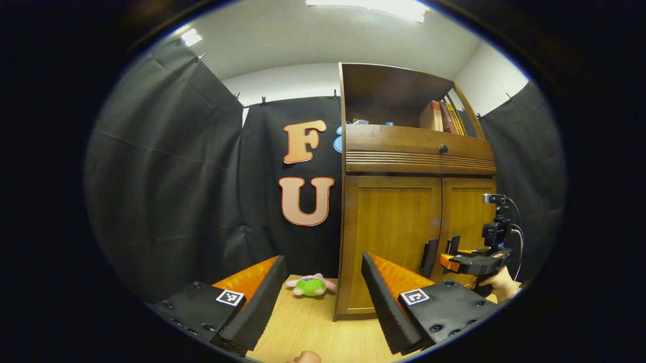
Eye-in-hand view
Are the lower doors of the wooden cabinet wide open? No, the lower doors are closed.
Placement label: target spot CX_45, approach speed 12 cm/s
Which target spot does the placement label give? CX_45
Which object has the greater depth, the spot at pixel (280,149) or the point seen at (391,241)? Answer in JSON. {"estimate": "spot at pixel (280,149)"}
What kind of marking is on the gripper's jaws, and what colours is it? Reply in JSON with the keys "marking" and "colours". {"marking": "square printed tag", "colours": ["black", "white"]}
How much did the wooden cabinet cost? Can't tell from the photo.
